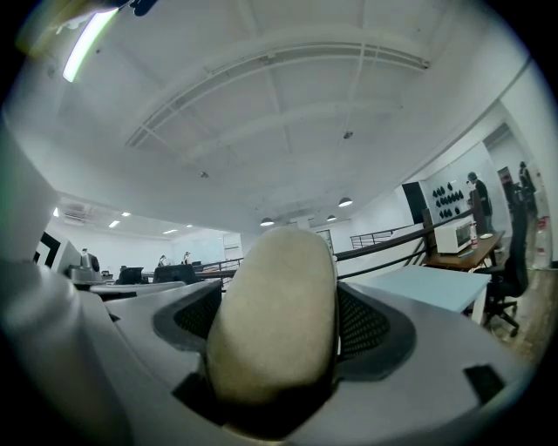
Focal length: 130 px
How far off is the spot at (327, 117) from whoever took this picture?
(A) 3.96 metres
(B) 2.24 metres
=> B
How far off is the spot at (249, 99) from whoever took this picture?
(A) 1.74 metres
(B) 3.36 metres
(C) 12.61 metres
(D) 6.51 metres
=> A
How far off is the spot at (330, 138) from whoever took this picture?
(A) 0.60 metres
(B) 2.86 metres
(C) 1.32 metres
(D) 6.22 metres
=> B
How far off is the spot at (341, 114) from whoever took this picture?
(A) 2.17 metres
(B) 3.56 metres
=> A
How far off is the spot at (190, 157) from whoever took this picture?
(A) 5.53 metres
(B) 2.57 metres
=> B
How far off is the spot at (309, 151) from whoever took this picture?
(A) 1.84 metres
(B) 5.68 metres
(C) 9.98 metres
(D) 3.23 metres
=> D
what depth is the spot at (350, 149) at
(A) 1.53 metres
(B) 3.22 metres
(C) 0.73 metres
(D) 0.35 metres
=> B
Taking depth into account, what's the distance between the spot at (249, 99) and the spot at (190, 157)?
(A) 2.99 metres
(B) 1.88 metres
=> B
